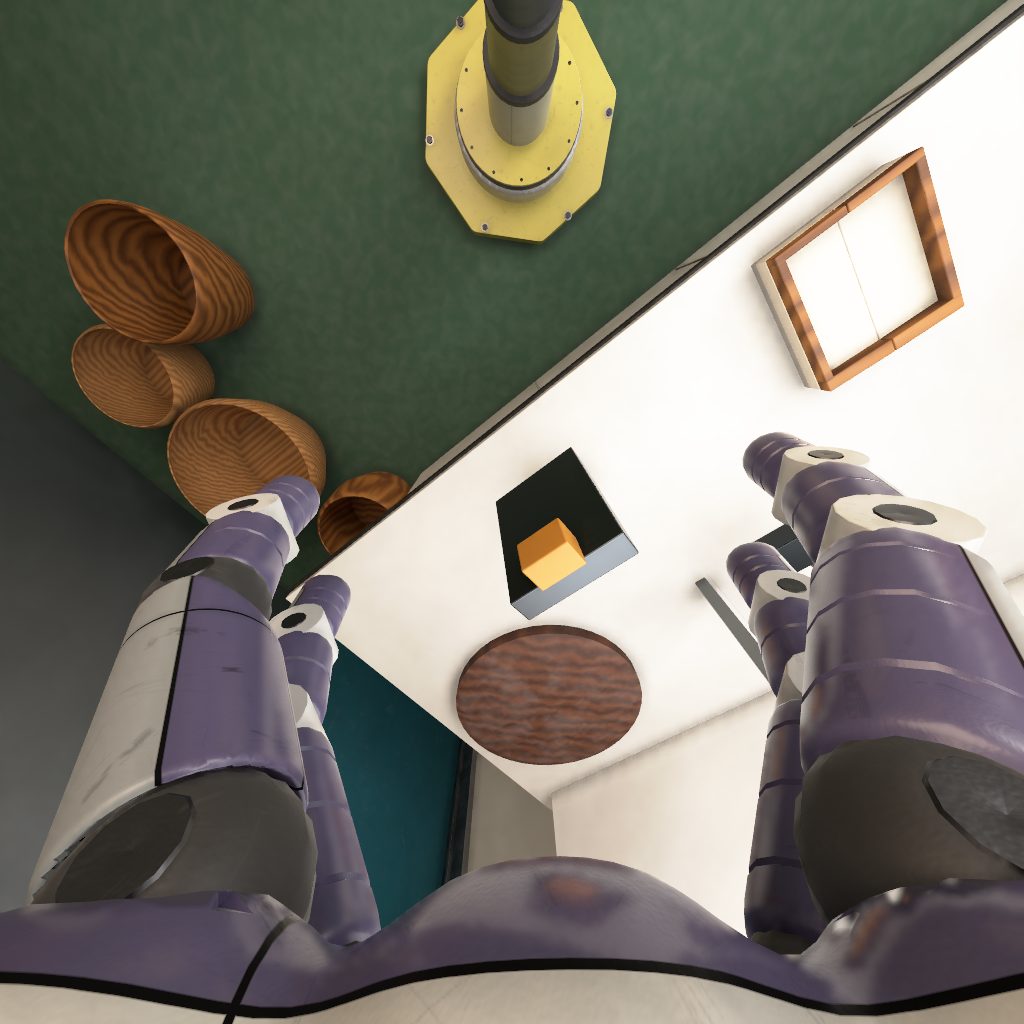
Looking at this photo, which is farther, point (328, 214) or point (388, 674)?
point (328, 214)

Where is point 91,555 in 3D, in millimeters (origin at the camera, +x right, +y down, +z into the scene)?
(-1486, 154, 1359)

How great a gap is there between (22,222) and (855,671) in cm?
235.0

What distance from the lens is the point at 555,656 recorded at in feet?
2.76

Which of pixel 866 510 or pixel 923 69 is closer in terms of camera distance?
pixel 866 510

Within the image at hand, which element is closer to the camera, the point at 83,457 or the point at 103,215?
the point at 103,215

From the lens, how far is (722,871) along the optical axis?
0.75 metres

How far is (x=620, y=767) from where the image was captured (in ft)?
3.37

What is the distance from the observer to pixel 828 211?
0.52 m

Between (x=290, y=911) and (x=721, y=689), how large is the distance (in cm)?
110.2

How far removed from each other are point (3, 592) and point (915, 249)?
222.6 centimetres

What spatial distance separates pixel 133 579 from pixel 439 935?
1.98 meters

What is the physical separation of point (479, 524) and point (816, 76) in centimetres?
171.5

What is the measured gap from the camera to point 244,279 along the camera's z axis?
4.365ft

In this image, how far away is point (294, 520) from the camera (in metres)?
0.17

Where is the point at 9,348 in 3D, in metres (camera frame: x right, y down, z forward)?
(-1.919, -0.625, 1.469)

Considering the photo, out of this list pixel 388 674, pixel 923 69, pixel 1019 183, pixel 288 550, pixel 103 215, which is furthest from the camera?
pixel 923 69

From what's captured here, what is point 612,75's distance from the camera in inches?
45.71

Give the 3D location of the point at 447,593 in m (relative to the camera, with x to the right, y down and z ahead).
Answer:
(-0.136, 0.172, 0.813)

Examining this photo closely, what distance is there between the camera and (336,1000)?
0.104 feet

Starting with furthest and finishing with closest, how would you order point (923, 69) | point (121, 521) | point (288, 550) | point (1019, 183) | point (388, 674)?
point (121, 521), point (923, 69), point (388, 674), point (1019, 183), point (288, 550)

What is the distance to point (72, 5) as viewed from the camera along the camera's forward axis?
1.10 m

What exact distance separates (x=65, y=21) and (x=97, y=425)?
1238 millimetres
